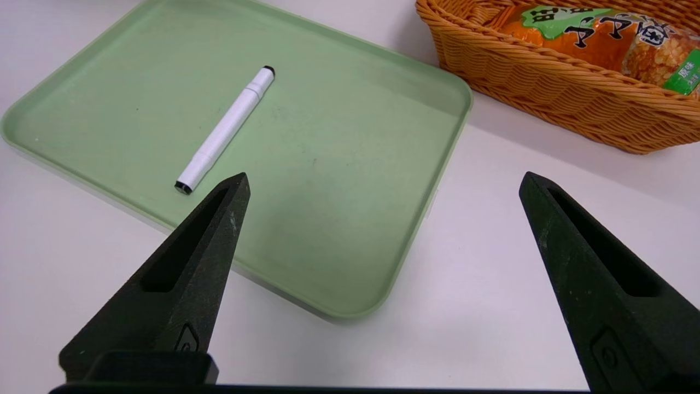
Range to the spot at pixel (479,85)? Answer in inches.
14.2 inches.

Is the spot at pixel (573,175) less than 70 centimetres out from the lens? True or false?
True.

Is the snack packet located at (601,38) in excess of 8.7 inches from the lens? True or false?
True.

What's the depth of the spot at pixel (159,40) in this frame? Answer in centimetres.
38.6 centimetres.

